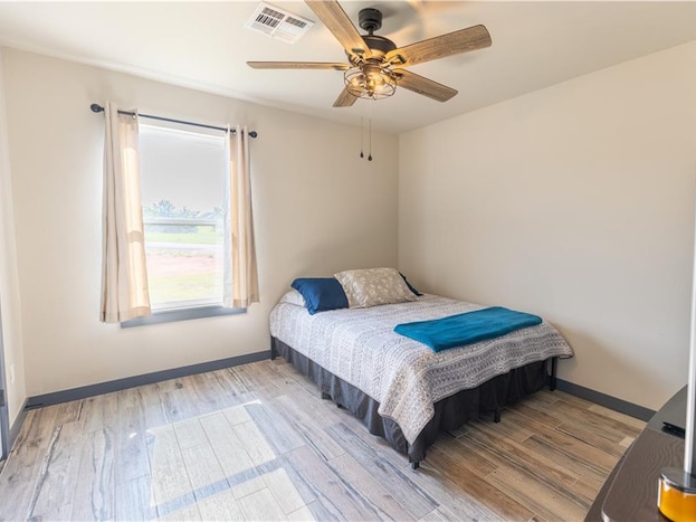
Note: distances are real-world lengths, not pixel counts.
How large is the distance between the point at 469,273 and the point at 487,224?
546 mm

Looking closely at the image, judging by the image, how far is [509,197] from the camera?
327 cm

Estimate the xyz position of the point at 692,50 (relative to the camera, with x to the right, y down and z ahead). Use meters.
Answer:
(2.19, -1.34, 2.24)

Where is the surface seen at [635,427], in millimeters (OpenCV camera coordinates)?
(1975, 1146, 2423)

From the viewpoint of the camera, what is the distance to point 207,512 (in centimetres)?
167

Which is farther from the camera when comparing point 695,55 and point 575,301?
point 575,301

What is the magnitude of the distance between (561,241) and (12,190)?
163 inches

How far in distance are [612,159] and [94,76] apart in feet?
12.9

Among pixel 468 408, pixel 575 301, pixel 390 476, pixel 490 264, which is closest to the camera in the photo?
pixel 390 476

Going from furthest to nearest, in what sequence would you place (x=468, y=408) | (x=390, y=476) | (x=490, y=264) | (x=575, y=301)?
(x=490, y=264)
(x=575, y=301)
(x=468, y=408)
(x=390, y=476)

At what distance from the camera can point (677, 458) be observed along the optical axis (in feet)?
3.37

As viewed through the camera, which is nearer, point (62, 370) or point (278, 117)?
point (62, 370)

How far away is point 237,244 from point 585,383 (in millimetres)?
3174

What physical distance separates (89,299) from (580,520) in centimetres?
339

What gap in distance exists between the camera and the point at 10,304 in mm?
2297

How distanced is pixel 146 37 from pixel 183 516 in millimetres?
2772

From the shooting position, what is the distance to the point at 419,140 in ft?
13.7

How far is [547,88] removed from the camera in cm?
294

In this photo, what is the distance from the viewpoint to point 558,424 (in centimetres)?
247

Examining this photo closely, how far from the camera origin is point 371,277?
358 cm

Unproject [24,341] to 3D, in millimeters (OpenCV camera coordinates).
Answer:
(-2323, 577, 2473)

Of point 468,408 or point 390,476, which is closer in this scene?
point 390,476

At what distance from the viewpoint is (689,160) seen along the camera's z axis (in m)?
2.27
